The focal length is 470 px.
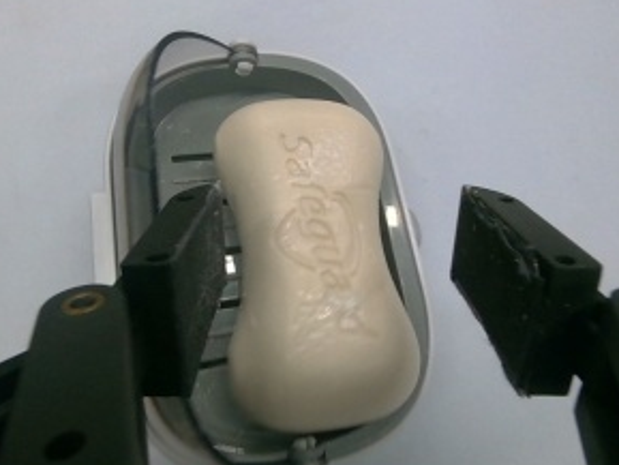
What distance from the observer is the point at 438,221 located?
186 mm

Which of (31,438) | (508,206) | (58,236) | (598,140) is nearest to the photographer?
(31,438)

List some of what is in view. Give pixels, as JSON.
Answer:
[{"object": "soap bar", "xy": [322, 264]}, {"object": "soap dish", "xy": [129, 168]}]

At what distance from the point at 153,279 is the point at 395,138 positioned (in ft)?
0.472

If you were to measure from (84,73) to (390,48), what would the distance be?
0.434 ft

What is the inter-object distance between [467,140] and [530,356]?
0.138 m

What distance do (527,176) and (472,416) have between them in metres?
0.099

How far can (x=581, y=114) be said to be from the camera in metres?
0.202

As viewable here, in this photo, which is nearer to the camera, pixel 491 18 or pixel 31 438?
pixel 31 438

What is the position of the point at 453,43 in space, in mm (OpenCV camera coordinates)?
(64, -85, 208)

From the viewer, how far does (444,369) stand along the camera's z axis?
6.75 inches

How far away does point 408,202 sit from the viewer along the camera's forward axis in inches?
7.39

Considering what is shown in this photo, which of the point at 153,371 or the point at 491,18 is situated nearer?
the point at 153,371

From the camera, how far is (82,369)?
6.0 cm

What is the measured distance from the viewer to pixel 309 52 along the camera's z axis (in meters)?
0.202

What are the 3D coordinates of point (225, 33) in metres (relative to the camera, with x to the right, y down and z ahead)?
(-0.036, -0.087, 0.202)

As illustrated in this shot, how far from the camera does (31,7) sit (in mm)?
201

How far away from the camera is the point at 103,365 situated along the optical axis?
0.060 metres
